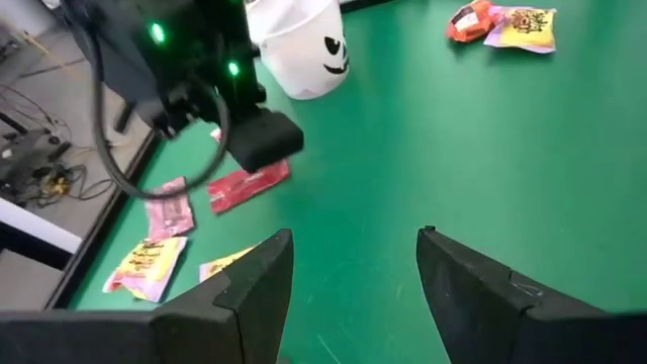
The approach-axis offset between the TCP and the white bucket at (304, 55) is 359 mm.
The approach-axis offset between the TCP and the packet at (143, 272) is 224 mm.
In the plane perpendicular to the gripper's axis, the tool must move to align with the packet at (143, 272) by 225 mm to the left and 170 mm down.
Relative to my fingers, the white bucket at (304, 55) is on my left.
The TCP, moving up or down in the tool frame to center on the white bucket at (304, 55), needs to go 69 mm up.
